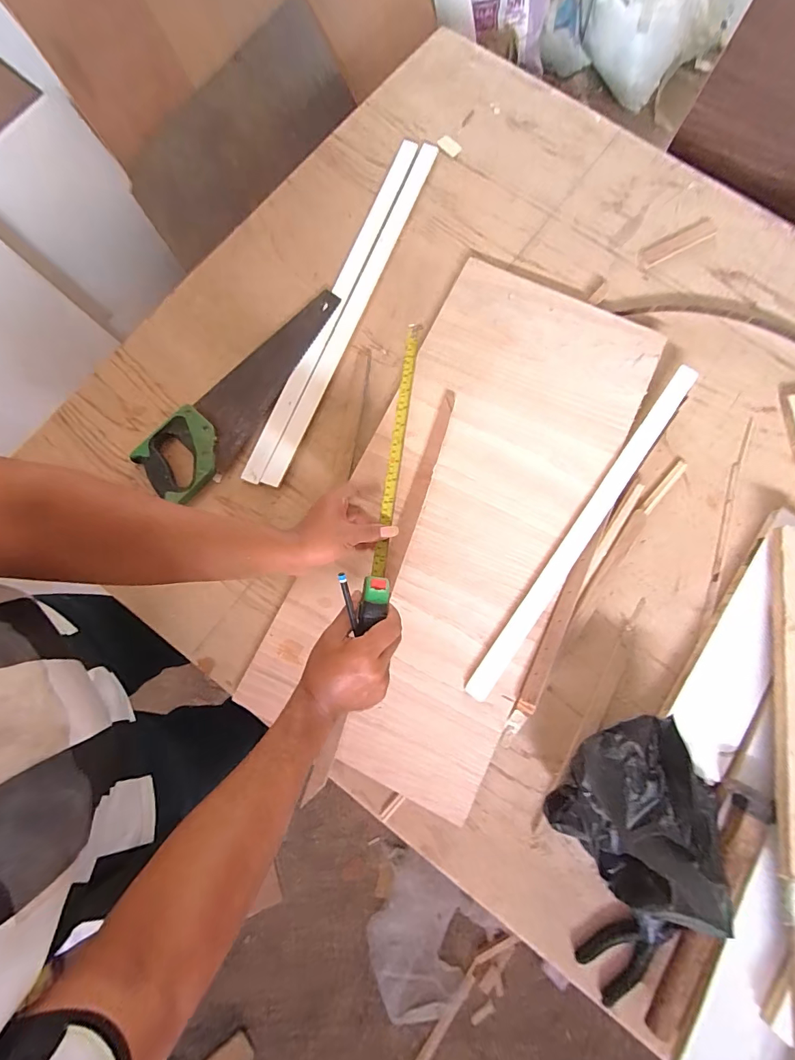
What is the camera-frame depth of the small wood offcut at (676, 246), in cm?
76.6
